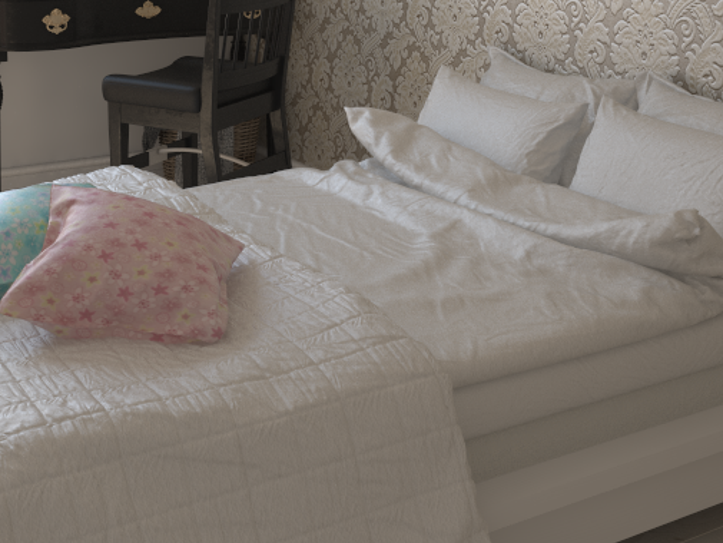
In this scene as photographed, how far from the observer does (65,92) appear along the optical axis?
172 inches

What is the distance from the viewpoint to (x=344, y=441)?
1.85m

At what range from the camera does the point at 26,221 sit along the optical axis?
221cm

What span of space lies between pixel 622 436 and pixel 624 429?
0.04 ft

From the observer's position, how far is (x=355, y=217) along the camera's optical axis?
9.01 ft

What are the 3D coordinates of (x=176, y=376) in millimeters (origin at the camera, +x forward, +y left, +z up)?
(1886, 270, -150)

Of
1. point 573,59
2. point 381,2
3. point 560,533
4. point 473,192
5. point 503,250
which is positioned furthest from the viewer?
point 381,2

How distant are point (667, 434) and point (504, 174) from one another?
2.42 feet

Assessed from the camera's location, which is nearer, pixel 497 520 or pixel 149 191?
pixel 497 520

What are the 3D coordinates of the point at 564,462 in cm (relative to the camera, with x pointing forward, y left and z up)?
(217, -33, -31)

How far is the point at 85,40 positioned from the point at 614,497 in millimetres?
2397

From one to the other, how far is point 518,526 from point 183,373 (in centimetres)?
62

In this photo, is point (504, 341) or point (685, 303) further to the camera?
point (685, 303)

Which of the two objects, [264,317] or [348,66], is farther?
[348,66]

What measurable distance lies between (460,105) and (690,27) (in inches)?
23.0

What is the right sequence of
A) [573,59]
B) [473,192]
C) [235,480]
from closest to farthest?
[235,480] → [473,192] → [573,59]

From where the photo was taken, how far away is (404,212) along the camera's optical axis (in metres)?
2.71

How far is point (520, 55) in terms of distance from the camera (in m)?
3.37

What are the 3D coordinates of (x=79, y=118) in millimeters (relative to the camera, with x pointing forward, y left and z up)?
(4419, 998, 537)

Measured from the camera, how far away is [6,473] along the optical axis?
1658mm

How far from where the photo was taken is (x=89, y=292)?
200cm

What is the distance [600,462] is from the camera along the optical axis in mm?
2171

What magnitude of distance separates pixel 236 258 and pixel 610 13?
1.27 metres
